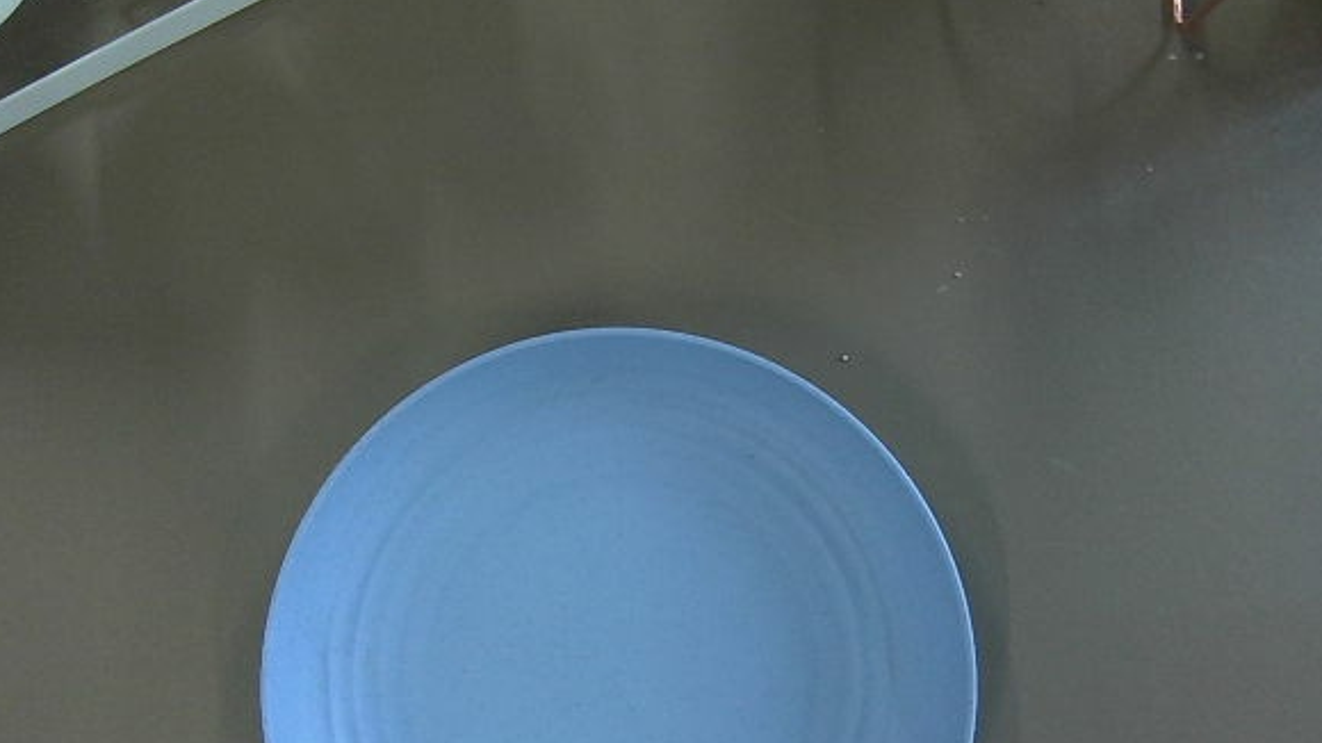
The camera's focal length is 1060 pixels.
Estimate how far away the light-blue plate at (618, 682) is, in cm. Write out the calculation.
Real size ≈ 23.0 cm
Edges: (260, 686), (976, 686)
Apparent size = 976 - 260 = 716 px
Distance = focal length · real size / apparent size = 1060 · 23.0 / 716 = 34.1 cm
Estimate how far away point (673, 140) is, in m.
0.370
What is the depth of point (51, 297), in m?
0.369
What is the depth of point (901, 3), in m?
0.372
